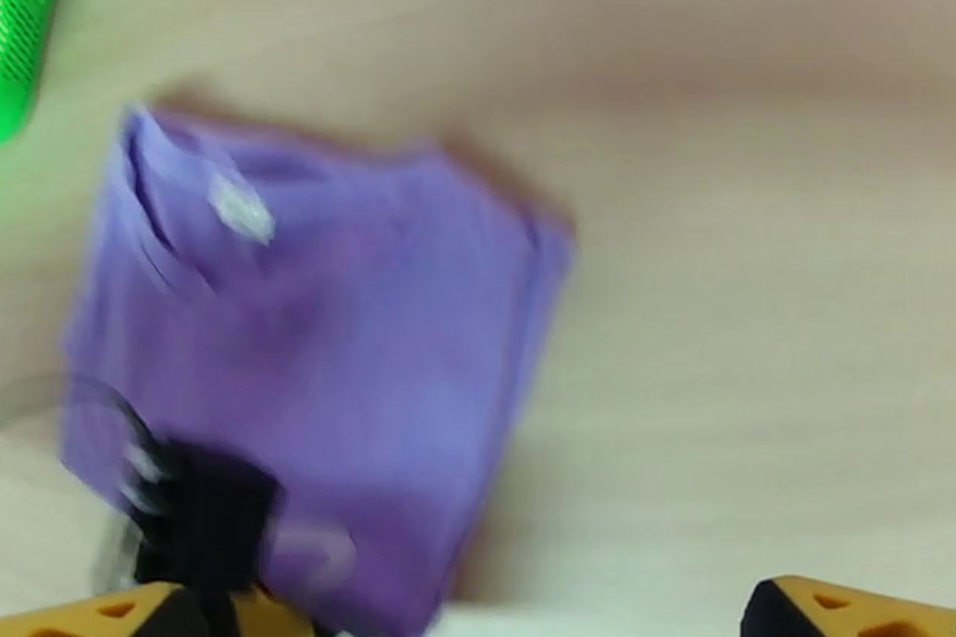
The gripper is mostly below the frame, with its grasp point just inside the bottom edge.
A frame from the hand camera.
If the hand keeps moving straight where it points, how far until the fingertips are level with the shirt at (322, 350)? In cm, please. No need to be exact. 19 cm.
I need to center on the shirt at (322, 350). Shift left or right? Left.
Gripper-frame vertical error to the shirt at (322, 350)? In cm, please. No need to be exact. 6 cm down.
